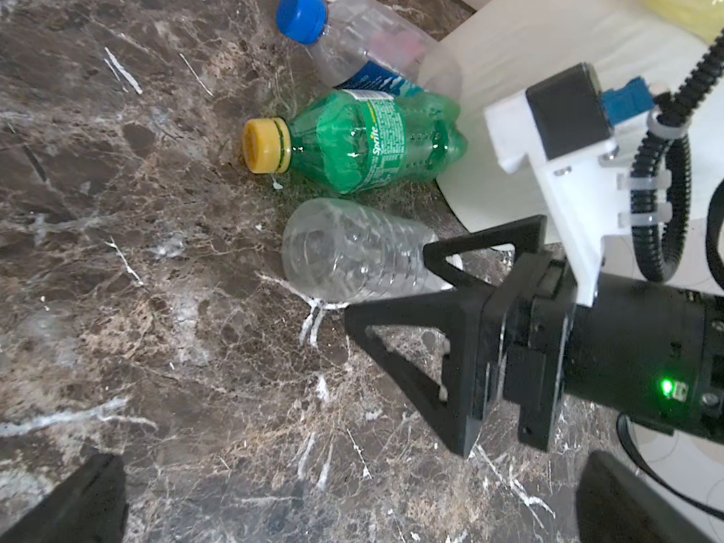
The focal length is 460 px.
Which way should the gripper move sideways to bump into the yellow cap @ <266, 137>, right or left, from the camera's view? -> left
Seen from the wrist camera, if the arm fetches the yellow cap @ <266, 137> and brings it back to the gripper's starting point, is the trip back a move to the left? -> no
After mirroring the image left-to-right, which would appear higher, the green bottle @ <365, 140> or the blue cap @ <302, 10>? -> the blue cap
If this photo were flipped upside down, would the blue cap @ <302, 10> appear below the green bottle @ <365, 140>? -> yes
